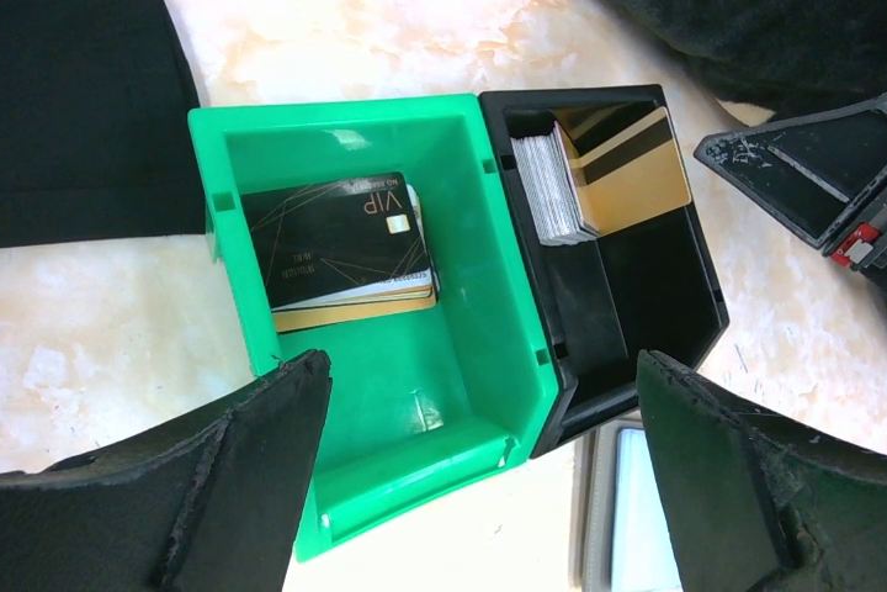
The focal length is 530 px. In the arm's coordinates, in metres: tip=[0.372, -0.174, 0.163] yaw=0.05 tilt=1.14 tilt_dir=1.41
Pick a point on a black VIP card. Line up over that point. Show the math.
Black VIP card: at (336, 241)
Where the gripper would land: (364, 389)
Gap right in the picture: about -0.024 m
Gap up in the picture: about 0.068 m
Picture right, in the arm's axes = (cos(yaw), sin(yaw)) = (cos(0.05), sin(0.05)) = (0.999, 0.050)
Picture up, in the arm's axes = (-sin(yaw), cos(yaw)) = (-0.050, 0.999)
Move = gap right * picture right + gap up * picture up = -0.024 * (0.999, 0.050) + 0.068 * (-0.050, 0.999) = (-0.027, 0.067) m
Goal = tip + move = (0.372, -0.174) + (-0.027, 0.067) = (0.345, -0.107) m
Length of the move = sqrt((-0.027)^2 + 0.067^2) = 0.072 m
Lined up already (within 0.02 m)? 0.072 >= 0.02, so no
